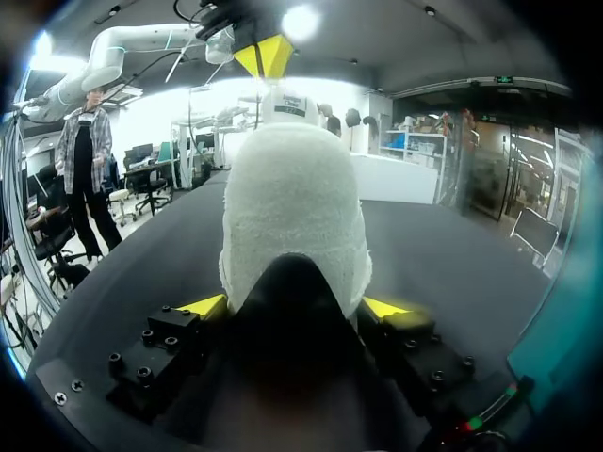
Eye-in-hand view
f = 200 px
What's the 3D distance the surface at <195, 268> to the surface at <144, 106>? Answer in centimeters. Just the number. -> 496
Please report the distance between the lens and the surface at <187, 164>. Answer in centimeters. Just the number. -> 186
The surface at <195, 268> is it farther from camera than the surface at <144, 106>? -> nope
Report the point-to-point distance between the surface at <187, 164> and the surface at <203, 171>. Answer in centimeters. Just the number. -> 156
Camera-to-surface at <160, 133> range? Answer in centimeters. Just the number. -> 331
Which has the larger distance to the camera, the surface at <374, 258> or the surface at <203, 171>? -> surface at <203, 171>
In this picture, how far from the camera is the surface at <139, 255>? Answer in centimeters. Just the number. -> 19
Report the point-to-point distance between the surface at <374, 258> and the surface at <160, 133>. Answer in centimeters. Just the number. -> 487
